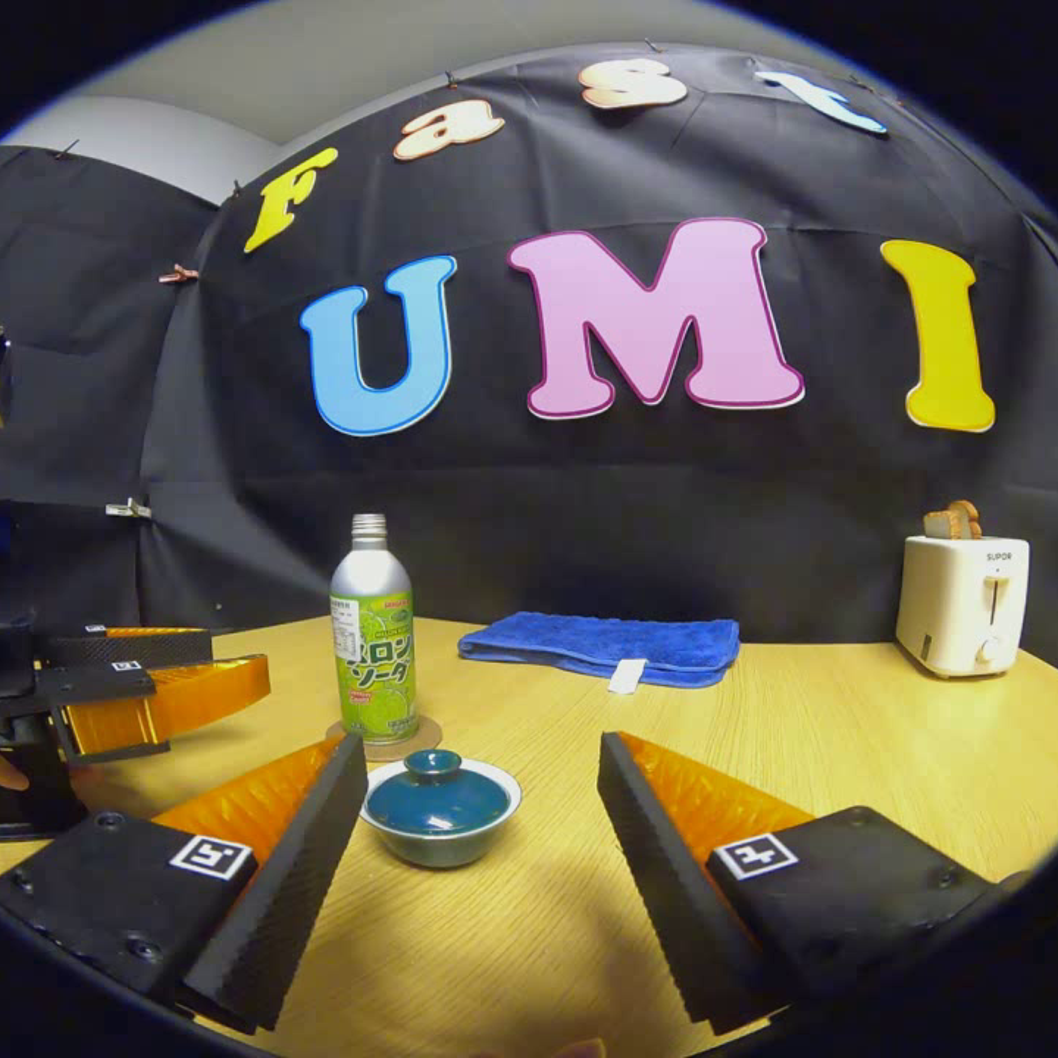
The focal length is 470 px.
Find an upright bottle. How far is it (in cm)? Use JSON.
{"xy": [373, 632], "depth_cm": 34.5}
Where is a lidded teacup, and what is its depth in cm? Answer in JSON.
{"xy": [440, 807], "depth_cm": 18.5}
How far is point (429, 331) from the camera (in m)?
0.726
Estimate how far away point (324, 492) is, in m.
0.944
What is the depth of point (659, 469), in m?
0.607
